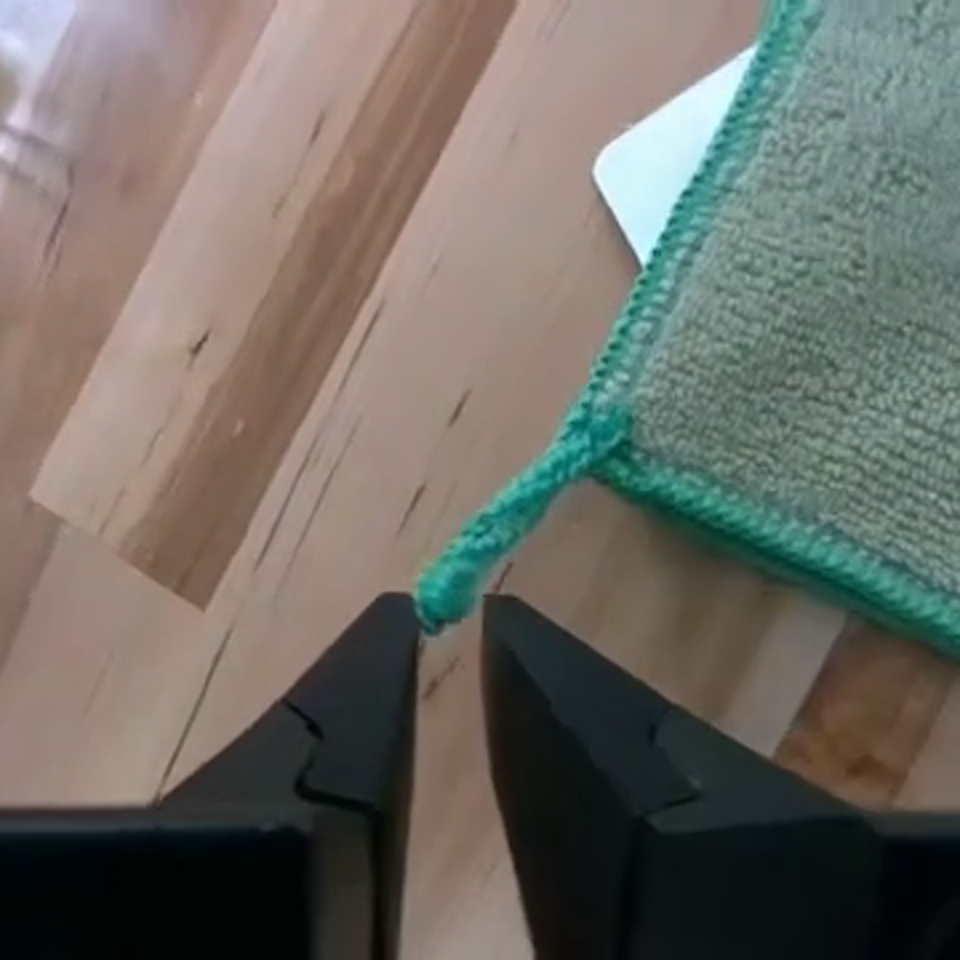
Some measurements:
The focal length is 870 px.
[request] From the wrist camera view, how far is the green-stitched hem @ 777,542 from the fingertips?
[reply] Straight-line range from the fingertips to the green-stitched hem @ 777,542: 0.055m.
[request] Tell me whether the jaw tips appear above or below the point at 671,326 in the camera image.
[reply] The jaw tips appear below the point at 671,326 in the camera image.
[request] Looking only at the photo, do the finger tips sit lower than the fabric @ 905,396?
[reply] Yes.
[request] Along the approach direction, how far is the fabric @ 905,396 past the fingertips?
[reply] Depth-wise, along the approach, the fabric @ 905,396 lies in front of the fingers by 0.033m.
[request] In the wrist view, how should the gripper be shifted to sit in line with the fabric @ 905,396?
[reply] Pointing the fingers straight at the fabric @ 905,396 calls for a shift of 0.070m right and 0.024m up.
